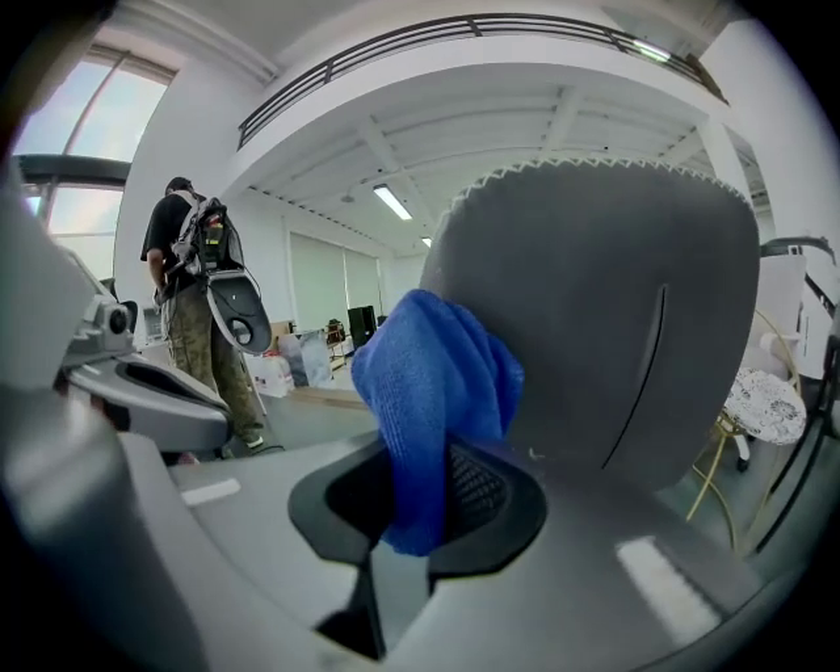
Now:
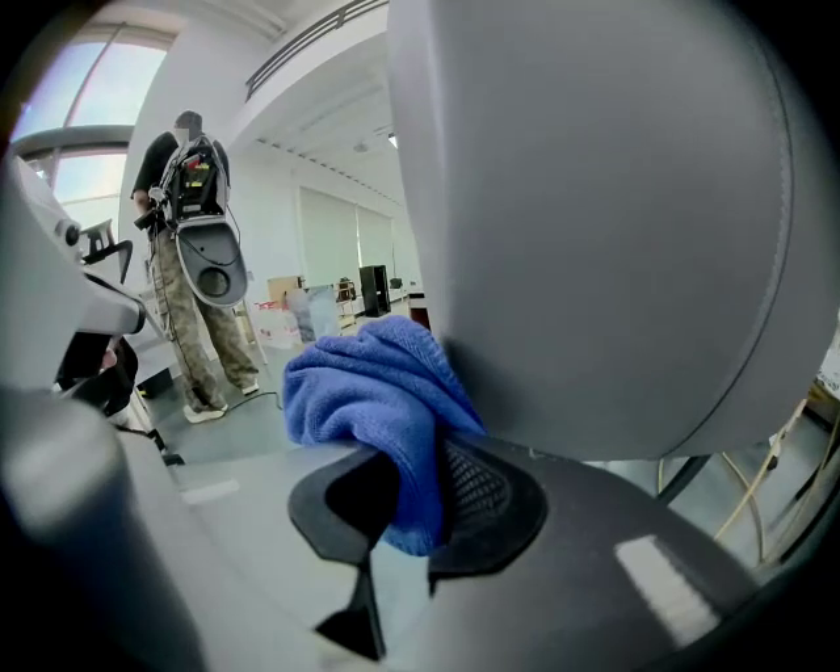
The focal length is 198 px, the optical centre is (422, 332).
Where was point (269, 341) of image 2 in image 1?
[265, 390]
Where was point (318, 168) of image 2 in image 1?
[307, 214]
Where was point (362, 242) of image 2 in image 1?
[350, 283]
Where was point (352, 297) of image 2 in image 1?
[341, 338]
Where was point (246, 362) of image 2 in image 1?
[252, 419]
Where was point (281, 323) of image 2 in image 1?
[275, 370]
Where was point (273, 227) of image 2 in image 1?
[265, 273]
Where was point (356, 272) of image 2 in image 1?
[344, 313]
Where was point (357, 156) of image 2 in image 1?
[344, 204]
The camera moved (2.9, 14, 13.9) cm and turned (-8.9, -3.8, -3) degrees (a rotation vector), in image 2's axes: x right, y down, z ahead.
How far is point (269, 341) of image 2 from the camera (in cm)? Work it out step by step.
Same point in image 1: (265, 390)
Lens distortion: too large to triangulate
Estimated depth ≈ 183.3 cm
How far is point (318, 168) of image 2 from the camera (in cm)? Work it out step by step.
Same point in image 1: (307, 214)
Lens distortion: too large to triangulate
Estimated depth ≈ 261.4 cm
